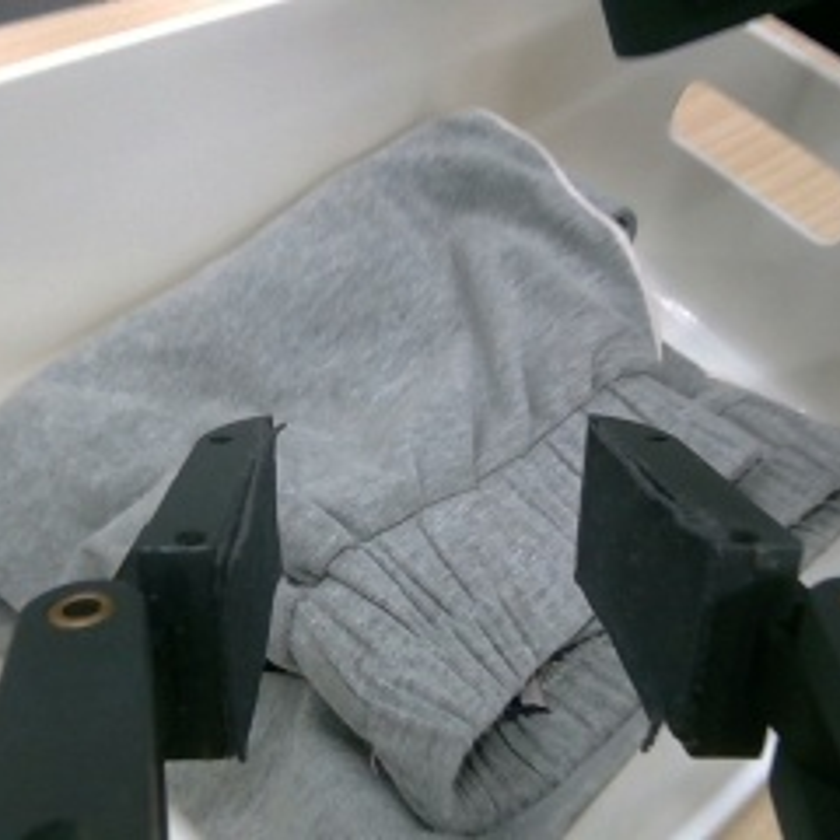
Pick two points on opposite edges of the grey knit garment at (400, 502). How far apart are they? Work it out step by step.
Actual size: about 17.0 cm
Endpoints: (175, 292), (636, 722)
Size in the image = sqrt((636 - 175)^2 + (722 - 292)^2) = 630 px
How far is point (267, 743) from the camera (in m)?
0.17
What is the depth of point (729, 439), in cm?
19.6
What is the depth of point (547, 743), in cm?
16.2
